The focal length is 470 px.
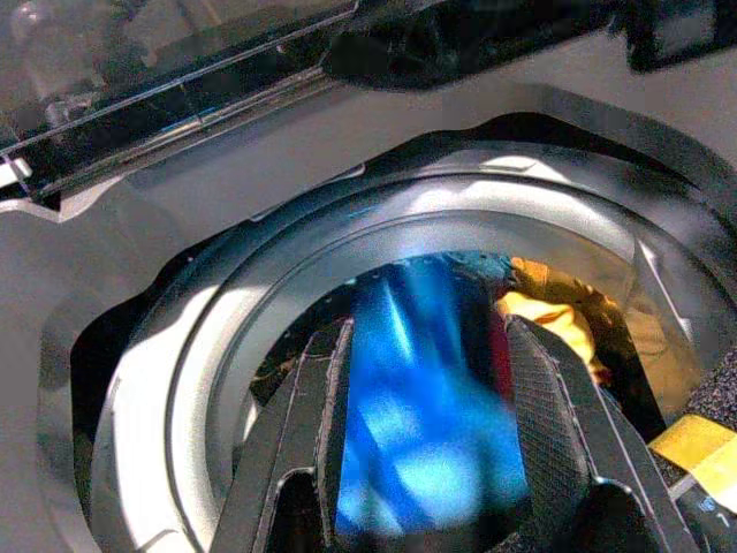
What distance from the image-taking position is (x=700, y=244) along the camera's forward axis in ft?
1.113

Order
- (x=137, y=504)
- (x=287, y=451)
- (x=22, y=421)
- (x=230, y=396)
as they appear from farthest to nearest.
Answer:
(x=230, y=396)
(x=137, y=504)
(x=22, y=421)
(x=287, y=451)

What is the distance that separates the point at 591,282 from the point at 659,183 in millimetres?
101

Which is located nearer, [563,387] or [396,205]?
[563,387]

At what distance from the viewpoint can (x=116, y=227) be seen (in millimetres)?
291

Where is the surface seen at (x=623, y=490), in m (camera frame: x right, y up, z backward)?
(0.035, -0.030, -0.065)

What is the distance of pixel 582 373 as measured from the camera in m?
0.083

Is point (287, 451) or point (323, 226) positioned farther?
point (323, 226)

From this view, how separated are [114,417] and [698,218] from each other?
43.9 centimetres

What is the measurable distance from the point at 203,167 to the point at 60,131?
83mm

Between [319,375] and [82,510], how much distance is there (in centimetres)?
27.1

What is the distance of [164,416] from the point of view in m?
0.338

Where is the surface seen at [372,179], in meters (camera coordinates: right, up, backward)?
(0.000, 0.087, -0.421)

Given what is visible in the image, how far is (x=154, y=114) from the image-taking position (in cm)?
30.1

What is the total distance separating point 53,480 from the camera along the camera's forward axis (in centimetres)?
24.4

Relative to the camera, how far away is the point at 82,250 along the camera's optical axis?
28.2 cm

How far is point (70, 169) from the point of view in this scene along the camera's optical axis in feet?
0.937
